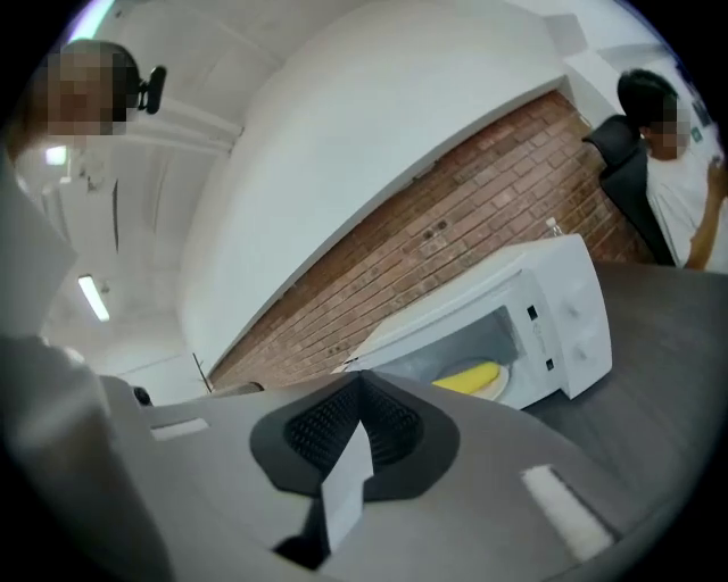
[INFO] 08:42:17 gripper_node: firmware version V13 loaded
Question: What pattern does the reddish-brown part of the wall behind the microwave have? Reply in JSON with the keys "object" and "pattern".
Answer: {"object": "wall", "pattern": "brick"}

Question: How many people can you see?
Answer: Two people

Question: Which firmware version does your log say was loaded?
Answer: The log says firmware version V13 was loaded.

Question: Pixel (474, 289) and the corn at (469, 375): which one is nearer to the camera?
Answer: pixel (474, 289)

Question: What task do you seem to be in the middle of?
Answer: I seem to be heating food in a microwave, either putting it in or taking it out.

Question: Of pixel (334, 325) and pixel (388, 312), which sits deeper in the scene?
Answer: pixel (334, 325)

